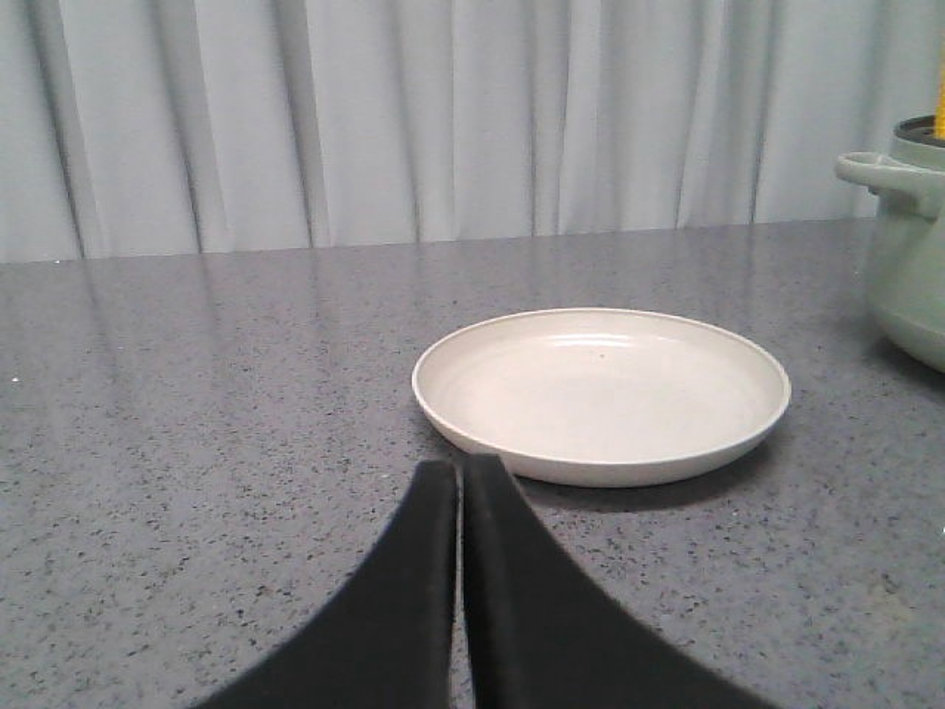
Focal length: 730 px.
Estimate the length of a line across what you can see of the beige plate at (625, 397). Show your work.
Actual span ≈ 18.5 cm
Endpoints: (417, 397), (789, 397)
Apparent span = 789 − 417 = 372 px
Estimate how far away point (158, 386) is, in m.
0.48
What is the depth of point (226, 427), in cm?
42.2
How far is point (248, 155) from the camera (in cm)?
78.2
